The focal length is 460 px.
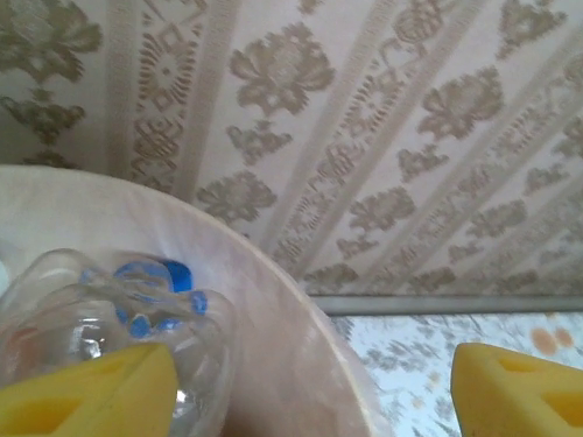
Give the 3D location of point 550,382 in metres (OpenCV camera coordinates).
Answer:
(0.041, 0.026, 0.072)

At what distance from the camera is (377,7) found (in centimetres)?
25.6

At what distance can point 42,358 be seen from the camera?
0.628 feet

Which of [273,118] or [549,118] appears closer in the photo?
[273,118]

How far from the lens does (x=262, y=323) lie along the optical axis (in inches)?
8.33

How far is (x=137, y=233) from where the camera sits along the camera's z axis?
22.9cm

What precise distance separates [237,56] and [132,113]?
0.082 meters

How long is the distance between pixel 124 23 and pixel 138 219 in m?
0.111

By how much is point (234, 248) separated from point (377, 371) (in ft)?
1.223

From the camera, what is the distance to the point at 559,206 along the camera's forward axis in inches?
18.61

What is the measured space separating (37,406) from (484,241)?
514 millimetres

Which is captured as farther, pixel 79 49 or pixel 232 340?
pixel 79 49

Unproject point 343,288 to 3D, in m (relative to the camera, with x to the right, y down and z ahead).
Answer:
(0.064, 0.086, 0.564)

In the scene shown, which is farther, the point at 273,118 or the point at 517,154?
the point at 517,154

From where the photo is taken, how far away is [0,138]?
30.0 cm

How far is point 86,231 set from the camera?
8.98 inches

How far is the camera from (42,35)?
0.245 m
